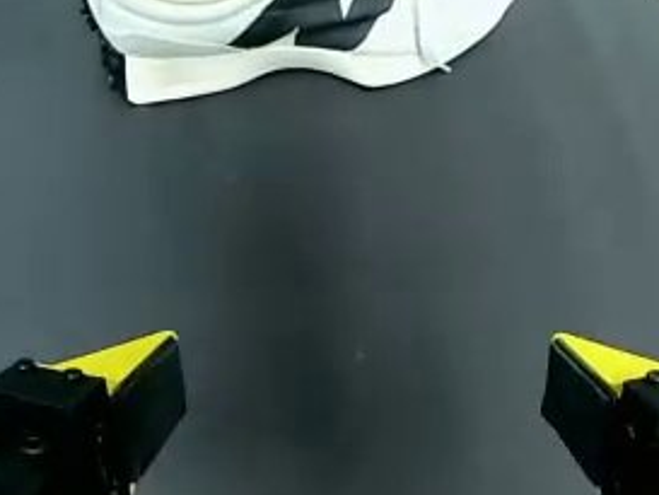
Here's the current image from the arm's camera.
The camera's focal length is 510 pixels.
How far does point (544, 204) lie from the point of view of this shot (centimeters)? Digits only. 32.0
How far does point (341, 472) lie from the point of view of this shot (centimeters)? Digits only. 26.7
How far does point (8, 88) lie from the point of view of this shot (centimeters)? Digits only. 28.3
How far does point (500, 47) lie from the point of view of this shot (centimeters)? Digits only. 34.6
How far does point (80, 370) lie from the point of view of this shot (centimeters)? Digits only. 7.9
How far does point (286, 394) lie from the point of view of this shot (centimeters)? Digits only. 27.2
